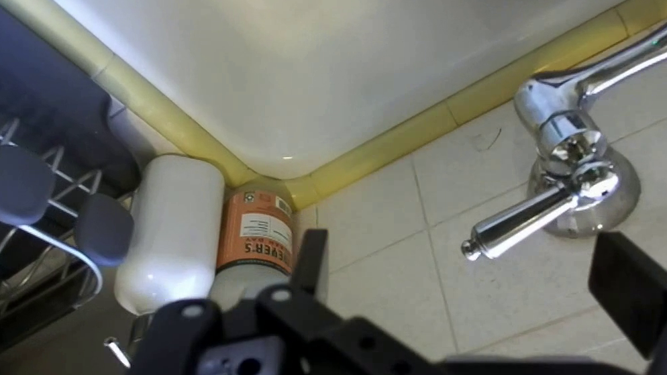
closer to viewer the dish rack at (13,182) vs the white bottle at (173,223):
the dish rack
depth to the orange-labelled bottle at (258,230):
16.8 inches
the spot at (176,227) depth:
15.1 inches
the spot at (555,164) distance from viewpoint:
9.6 inches
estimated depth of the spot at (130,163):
16.4 inches
